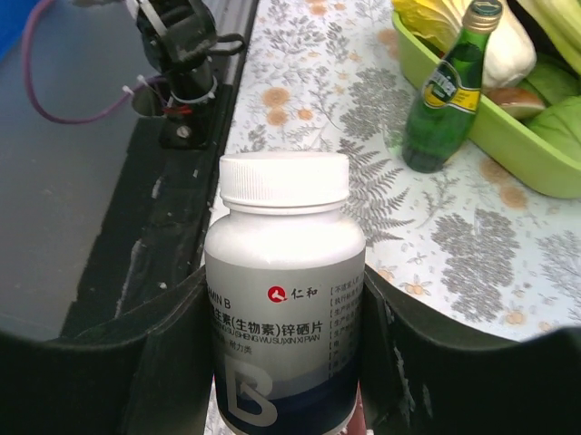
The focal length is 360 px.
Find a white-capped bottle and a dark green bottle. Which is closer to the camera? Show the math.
White-capped bottle: pixel (285, 256), depth ~ 9.2 cm
Dark green bottle: pixel (440, 120), depth ~ 35.6 cm
Comparison: 9.2 < 35.6
Closer to the camera: white-capped bottle
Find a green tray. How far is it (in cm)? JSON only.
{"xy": [536, 162], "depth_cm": 36.3}
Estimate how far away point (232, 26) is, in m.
0.596
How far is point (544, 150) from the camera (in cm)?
34.0
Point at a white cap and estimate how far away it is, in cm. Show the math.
Pixel: (291, 178)
Edge pixels: (220, 179), (348, 179)
Span in pixels = 348 - 220 = 128 px
True span ~ 3.6 cm
Distance = focal length * true span / span in pixels = 360 * 3.6 / 128 = 10.1 cm
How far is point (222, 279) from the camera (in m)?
0.099
